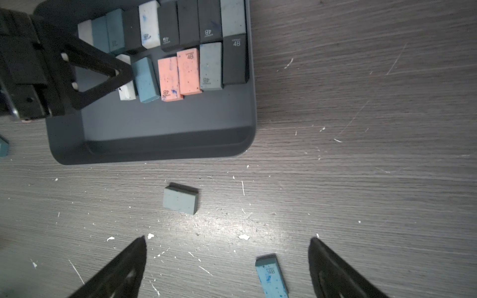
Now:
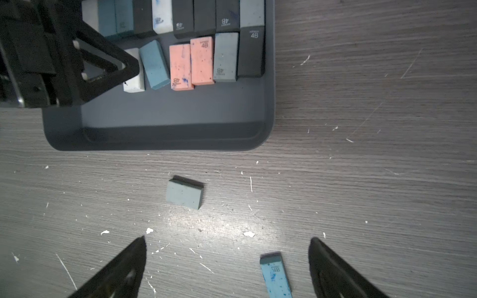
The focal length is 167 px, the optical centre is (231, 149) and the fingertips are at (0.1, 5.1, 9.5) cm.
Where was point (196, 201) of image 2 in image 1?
[192, 206]
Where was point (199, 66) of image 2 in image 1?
[186, 77]
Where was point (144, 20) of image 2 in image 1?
[134, 37]
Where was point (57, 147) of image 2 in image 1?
[61, 161]
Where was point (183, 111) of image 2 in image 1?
[175, 121]
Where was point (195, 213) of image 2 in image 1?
[192, 218]
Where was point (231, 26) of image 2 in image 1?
[214, 36]
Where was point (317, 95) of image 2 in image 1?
[302, 98]
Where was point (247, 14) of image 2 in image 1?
[228, 23]
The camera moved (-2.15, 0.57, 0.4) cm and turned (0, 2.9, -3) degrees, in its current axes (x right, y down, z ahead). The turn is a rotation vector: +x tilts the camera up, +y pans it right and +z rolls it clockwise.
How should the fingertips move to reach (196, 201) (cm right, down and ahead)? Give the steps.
Same point in image 1: (192, 206)
Lens distortion: small
Without the rotation = (192, 206) rotated by (0, -2.9, 3) degrees = (180, 204)
Disparity in x = 180 − 196 = -16 px
Pixels from centre = 180 − 231 = -51 px
Depth = (focal length × move right − pixels from centre × move ahead) ÷ disparity = (167 × (-2.15) − (-51) × 0.4) ÷ (-16) = (-359.05 − (-20.4)) ÷ (-16) = -338.65 ÷ (-16) = 21.2 cm
Right of the camera ≈ -4.3 cm
Down from the camera ≈ 6.1 cm
From the fingertips = (right, down, depth) − fingertips = (-4.3, 6.1, 21.2) − (0.1, 5.1, 9.5) = (-4.4, 1.0, 11.7) cm
Is that point where the fingertips would close? no
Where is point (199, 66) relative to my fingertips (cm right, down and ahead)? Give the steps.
Same point in image 1: (186, 77)
Lens distortion: small
Without the rotation = (186, 77) rotated by (0, -2.9, 3) degrees = (181, 73)
Disparity in x = 181 − 199 = -18 px
Pixels from centre = 181 − 231 = -50 px
Depth = (focal length × move right − pixels from centre × move ahead) ÷ disparity = (167 × (-2.15) − (-50) × 0.4) ÷ (-18) = (-359.05 − (-20)) ÷ (-18) = -339.05 ÷ (-18) = 18.8 cm
Right of the camera ≈ -3.6 cm
Down from the camera ≈ -8.7 cm
From the fingertips = (right, down, depth) − fingertips = (-3.6, -8.7, 18.8) − (0.1, 5.1, 9.5) = (-3.7, -13.8, 9.3) cm
Is that point where the fingertips would close? no
